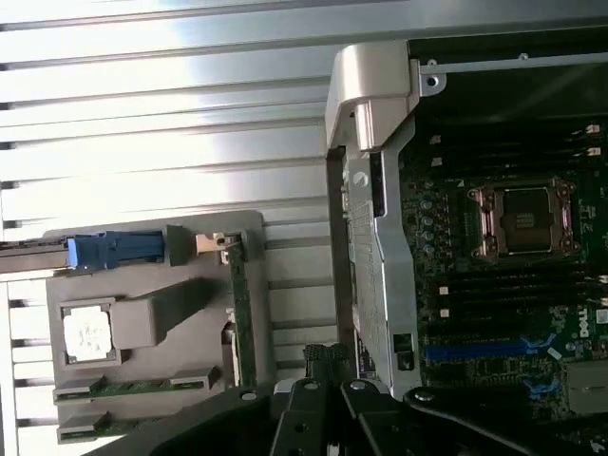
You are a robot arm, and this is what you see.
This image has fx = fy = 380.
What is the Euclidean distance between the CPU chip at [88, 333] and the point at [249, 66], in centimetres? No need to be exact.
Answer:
Looks like 30 cm.
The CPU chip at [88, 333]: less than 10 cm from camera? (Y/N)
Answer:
N
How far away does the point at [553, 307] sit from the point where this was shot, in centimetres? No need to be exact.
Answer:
35 cm, roughly.
